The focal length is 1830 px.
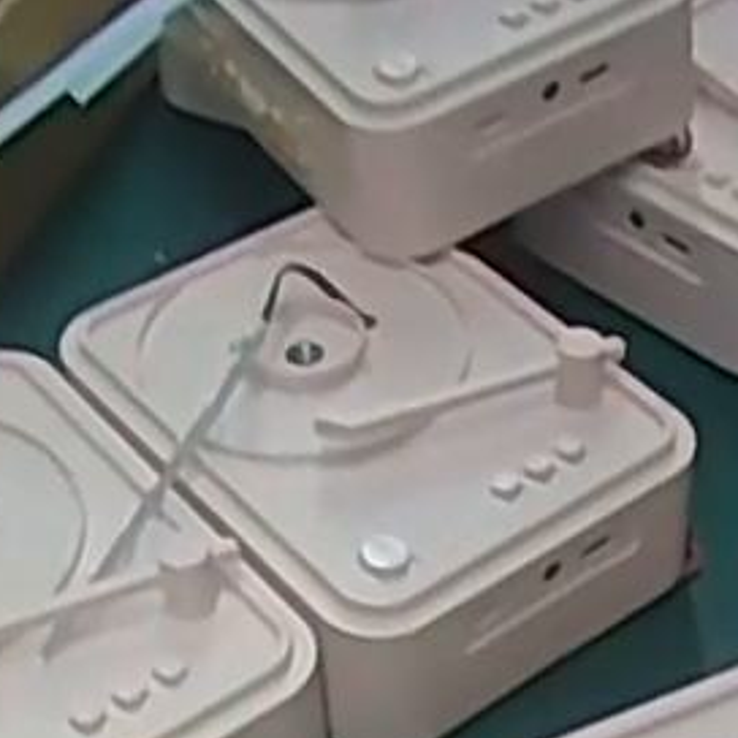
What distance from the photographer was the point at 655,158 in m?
0.471

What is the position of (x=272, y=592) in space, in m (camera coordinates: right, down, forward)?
(-0.019, 0.045, 0.365)

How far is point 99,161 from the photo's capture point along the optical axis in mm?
570

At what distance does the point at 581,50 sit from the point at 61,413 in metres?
0.145

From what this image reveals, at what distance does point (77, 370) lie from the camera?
41.7 cm

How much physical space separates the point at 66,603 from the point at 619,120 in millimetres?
186

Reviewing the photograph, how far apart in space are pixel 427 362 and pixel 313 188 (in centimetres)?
5.7

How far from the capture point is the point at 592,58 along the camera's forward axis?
429 mm

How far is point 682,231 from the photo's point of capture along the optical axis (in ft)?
1.496

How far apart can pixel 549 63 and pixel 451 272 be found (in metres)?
0.053

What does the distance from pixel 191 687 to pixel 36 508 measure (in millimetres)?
59

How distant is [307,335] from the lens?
16.74 inches

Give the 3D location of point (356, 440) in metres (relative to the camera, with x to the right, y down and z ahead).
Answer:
(-0.003, 0.015, 0.384)

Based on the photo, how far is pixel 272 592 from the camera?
365mm

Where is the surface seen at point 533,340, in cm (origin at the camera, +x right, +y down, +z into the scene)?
(3.8, -0.7, 42.1)

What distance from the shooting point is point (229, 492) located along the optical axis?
385mm

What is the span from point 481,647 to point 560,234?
15.0 cm

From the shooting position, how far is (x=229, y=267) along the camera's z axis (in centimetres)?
44.1
